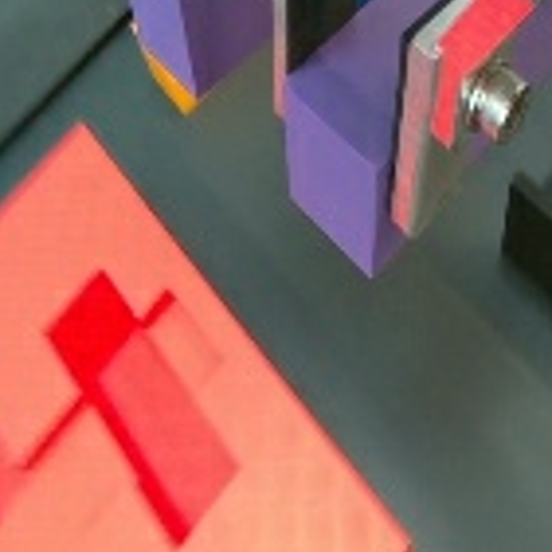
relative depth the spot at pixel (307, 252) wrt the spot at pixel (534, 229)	6.4 cm
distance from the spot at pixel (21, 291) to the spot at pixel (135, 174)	10.2 cm
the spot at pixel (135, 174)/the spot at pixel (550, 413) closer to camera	The spot at pixel (550, 413)
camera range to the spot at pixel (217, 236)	35.2 cm
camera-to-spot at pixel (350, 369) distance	30.6 cm
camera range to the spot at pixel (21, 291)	30.2 cm
